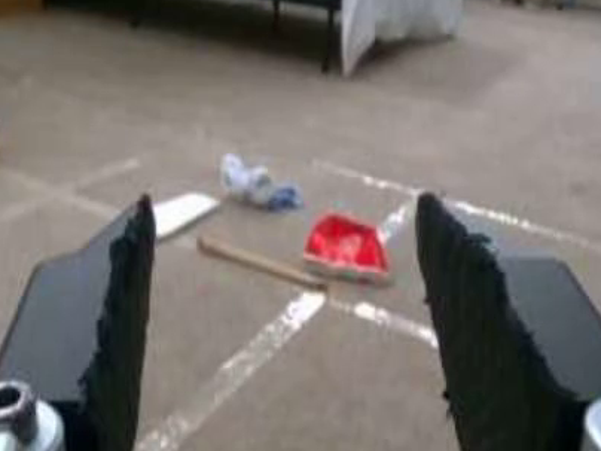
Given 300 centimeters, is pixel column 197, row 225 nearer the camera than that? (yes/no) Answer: Yes
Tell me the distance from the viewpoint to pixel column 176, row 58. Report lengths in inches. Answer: Roughly 109.9 inches
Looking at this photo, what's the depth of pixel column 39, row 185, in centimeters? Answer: Roughly 153.0 centimeters
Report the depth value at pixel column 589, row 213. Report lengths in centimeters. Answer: Roughly 185.7 centimeters
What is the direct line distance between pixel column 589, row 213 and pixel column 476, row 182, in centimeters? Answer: Roughly 27.7 centimeters
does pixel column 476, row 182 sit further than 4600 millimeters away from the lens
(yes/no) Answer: No
